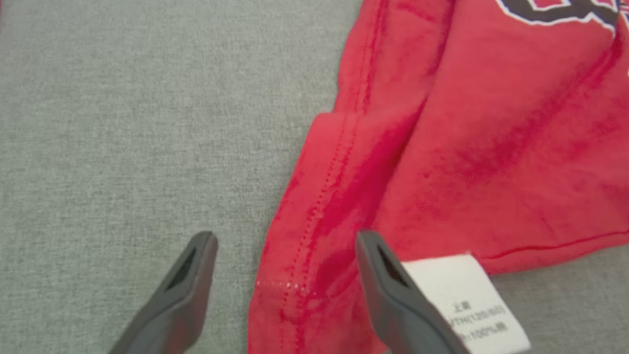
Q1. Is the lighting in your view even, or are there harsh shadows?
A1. Fairly even, without harsh shadows.

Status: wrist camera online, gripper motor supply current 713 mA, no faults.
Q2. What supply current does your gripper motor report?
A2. My gripper motor reports a supply current of 713 mA.

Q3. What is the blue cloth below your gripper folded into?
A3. The cloth is red, not blue.

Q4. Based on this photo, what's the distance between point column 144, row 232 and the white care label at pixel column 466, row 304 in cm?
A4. About 11.0 cm

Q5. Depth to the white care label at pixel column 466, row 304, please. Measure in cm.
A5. About 10.5 cm

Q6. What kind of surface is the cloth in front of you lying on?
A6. A plain grey, fabric-like surface.

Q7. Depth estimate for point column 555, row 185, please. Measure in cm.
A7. About 15.4 cm

